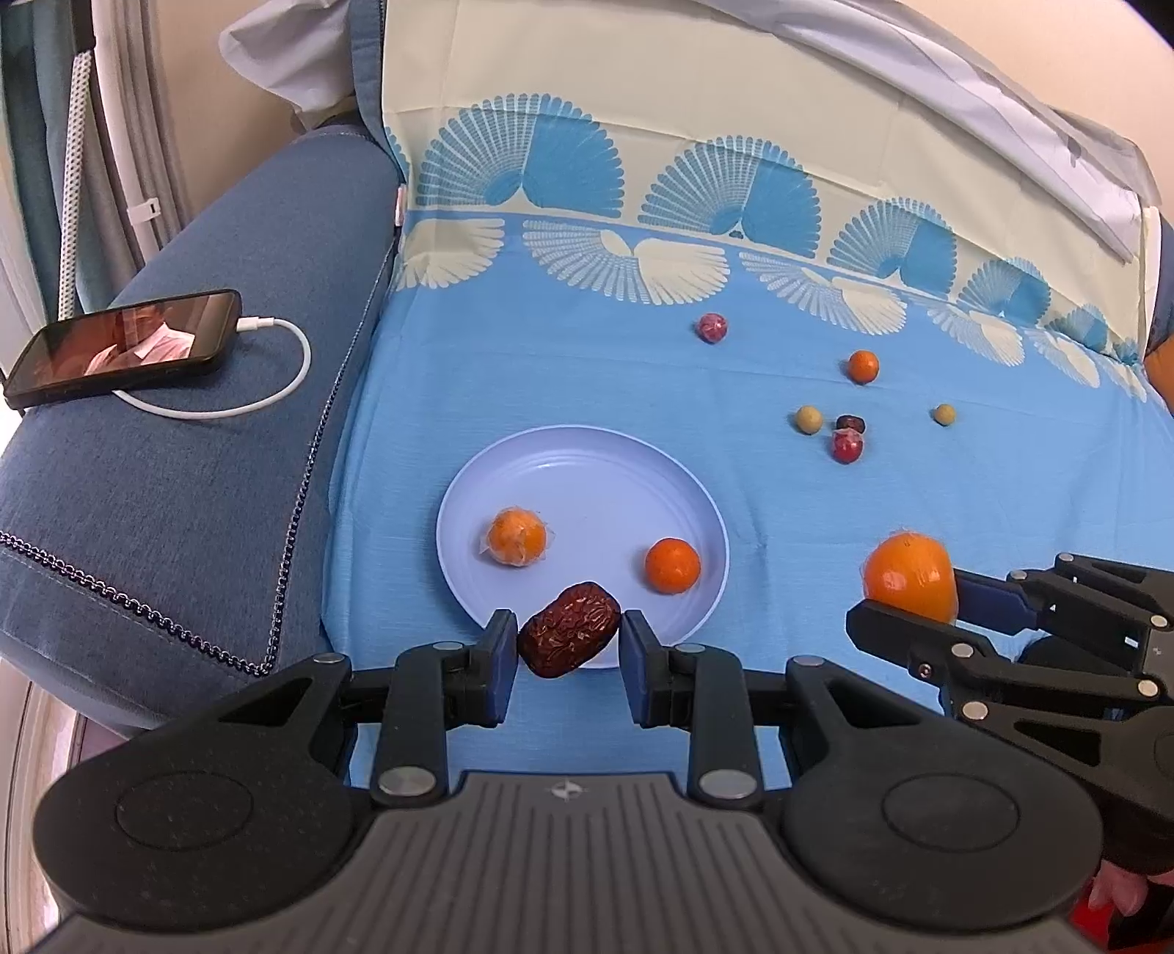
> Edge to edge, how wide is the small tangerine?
4cm
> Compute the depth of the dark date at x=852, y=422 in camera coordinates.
48cm
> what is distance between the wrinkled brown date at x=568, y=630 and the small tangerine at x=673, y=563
21cm
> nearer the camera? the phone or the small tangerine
The phone
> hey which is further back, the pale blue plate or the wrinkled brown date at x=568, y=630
The pale blue plate
